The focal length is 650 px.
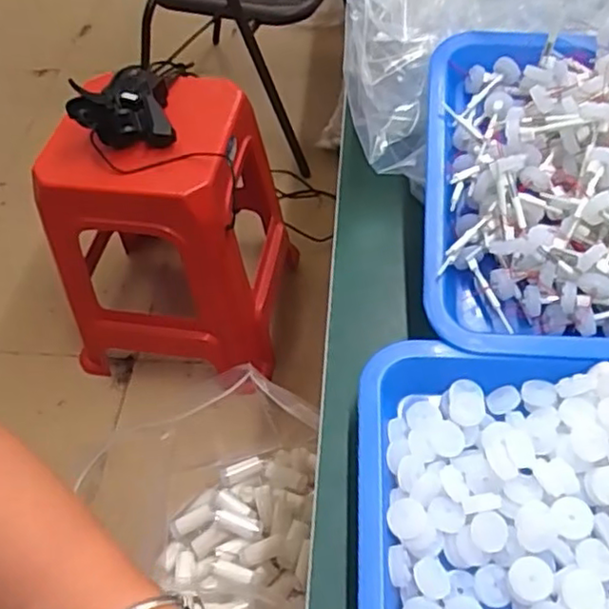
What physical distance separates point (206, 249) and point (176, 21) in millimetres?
881

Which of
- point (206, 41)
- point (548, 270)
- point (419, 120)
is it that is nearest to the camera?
point (548, 270)

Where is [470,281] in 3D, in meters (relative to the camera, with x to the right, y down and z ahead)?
(0.117, -0.016, 0.455)

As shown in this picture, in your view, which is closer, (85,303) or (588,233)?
(588,233)

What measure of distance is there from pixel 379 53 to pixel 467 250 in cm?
19.1

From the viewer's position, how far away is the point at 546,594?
1.077ft

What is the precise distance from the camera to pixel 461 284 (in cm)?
45.8

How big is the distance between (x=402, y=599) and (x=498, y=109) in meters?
0.335

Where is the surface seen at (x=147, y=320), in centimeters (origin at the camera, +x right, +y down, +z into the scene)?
(-28.3, 2.8, 116.0)

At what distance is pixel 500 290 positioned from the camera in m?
0.431

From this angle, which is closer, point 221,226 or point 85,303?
point 221,226

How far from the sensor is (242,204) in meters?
1.384

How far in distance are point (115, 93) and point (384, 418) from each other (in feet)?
2.548

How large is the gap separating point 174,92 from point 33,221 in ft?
2.391

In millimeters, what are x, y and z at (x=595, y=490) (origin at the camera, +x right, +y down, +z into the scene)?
(159, 102, 356)

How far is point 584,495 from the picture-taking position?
1.187 ft

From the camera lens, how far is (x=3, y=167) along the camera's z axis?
66.66 inches

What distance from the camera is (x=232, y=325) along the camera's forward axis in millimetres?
1156

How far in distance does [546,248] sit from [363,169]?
0.179 meters

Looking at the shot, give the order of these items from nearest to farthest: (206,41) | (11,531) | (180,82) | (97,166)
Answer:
(11,531)
(97,166)
(180,82)
(206,41)

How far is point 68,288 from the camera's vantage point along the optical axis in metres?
1.135

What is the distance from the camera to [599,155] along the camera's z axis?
1.342 ft

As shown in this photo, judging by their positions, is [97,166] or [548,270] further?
[97,166]
